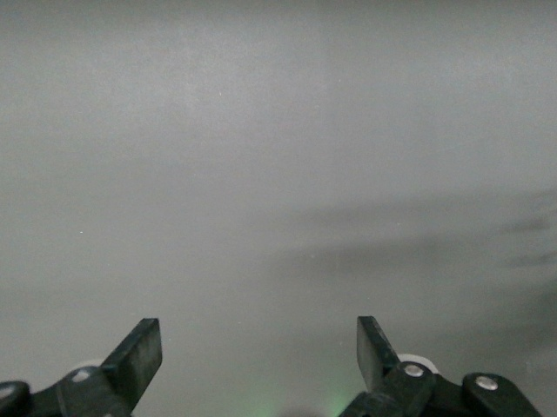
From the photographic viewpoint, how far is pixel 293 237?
0.581 m

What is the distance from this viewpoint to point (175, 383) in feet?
2.117

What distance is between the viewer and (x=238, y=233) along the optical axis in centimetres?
57.7

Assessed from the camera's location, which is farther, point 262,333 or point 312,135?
point 262,333

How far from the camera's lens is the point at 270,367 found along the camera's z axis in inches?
25.16

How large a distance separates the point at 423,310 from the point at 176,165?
0.506 m

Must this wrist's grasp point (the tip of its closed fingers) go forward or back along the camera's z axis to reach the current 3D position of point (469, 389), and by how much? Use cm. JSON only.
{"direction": "back", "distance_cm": 7.0}

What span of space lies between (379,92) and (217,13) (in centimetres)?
27.3

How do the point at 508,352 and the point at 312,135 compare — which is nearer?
the point at 312,135

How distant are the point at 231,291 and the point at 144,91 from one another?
14.22 inches

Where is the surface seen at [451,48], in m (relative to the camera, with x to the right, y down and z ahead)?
(0.262, -0.253, 0.515)

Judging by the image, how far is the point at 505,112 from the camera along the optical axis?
537 mm

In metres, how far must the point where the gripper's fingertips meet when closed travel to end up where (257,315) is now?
0.468

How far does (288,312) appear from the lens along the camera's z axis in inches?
24.14

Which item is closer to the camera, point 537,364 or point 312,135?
point 312,135

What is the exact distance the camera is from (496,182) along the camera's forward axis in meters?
0.563

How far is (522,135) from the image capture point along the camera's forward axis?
0.545m

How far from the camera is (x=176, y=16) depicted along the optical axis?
0.500 m

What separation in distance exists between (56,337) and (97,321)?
0.088 metres

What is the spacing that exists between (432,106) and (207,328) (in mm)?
544

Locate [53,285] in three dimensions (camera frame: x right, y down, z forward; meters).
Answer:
(-0.406, 0.131, 0.596)

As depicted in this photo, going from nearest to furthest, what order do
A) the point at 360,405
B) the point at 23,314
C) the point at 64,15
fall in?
the point at 360,405 → the point at 64,15 → the point at 23,314

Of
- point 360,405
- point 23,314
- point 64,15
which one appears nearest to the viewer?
point 360,405

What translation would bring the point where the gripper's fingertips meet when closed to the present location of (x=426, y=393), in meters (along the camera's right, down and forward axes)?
(0.052, -0.010, -0.069)

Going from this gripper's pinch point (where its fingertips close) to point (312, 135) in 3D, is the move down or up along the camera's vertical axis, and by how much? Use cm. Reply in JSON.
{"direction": "up", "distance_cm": 18.5}

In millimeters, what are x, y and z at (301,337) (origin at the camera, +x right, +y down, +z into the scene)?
(38, 233, 625)

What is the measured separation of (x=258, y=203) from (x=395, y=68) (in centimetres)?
30.4
